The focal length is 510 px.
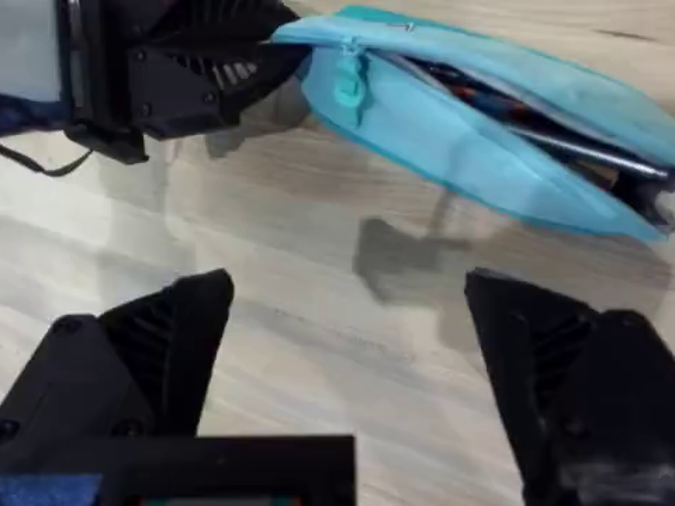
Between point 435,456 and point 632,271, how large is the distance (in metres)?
0.182

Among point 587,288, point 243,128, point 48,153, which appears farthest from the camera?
point 48,153

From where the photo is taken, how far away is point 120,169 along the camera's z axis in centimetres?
42.9

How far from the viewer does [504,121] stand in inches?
10.71

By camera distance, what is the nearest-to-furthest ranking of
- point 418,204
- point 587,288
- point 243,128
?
point 587,288 → point 418,204 → point 243,128

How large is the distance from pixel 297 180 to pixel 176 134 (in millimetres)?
103

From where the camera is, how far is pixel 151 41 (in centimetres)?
27.0

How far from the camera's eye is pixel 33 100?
25.4 cm

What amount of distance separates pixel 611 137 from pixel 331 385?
25.8cm

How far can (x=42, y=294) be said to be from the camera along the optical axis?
0.486 meters

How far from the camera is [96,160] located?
1.434ft

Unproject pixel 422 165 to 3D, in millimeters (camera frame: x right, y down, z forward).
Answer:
(50, -51, 298)

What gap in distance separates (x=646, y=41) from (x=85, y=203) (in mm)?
431

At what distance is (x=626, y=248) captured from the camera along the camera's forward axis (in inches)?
11.79

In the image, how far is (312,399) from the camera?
0.396 meters

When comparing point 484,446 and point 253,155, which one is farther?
point 253,155

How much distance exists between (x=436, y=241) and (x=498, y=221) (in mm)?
42

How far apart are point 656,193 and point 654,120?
0.049 m

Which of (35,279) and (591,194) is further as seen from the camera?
(35,279)

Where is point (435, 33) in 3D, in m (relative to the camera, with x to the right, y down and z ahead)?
(0.046, -0.104, 0.241)

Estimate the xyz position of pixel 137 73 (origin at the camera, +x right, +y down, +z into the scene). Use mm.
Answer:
(-105, -94, 269)

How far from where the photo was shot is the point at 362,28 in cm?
24.4

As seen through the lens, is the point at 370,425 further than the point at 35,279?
No
